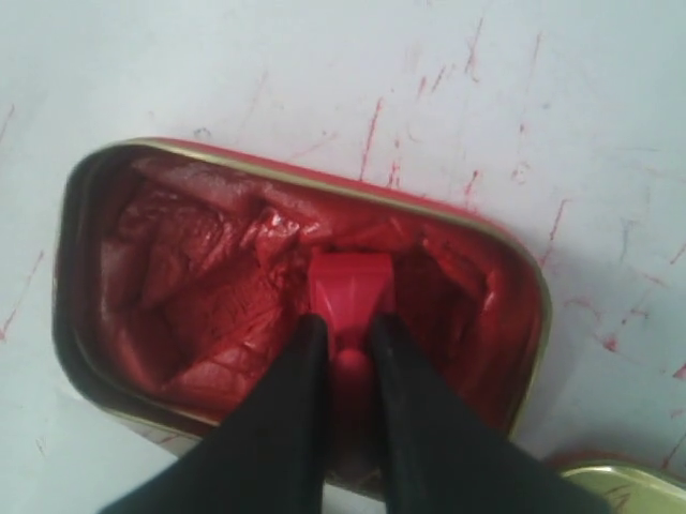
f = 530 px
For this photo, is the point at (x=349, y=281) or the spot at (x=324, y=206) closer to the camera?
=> the point at (x=349, y=281)
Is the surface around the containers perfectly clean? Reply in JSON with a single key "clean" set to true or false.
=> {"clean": false}
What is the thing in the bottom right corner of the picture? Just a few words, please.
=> Rim of another metal-edged container
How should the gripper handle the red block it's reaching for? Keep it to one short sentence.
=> Grip it evenly on opposite sides and lift it straight up, clear of the rim.
